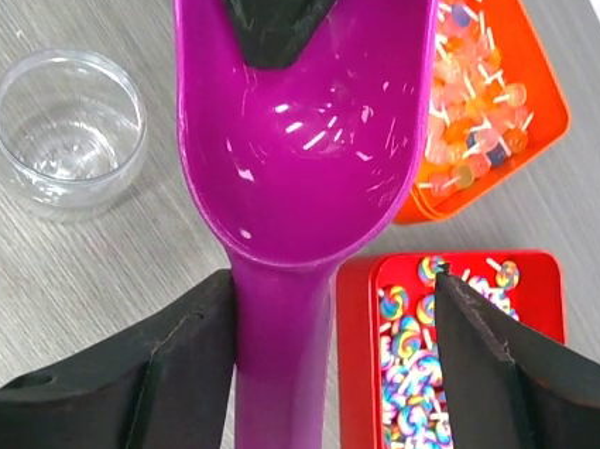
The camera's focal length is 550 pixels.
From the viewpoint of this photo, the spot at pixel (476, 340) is 101 millimeters away.
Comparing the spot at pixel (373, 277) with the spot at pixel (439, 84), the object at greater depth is the spot at pixel (439, 84).
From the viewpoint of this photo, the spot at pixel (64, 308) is 356 millimeters away.
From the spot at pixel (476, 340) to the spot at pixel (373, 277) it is 282 millimeters.
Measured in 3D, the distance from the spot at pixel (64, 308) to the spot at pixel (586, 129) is 514 millimeters.
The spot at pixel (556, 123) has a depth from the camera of 473 millimeters.
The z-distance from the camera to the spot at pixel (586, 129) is 556 millimeters.
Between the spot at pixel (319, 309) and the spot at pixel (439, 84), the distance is 388 millimeters.
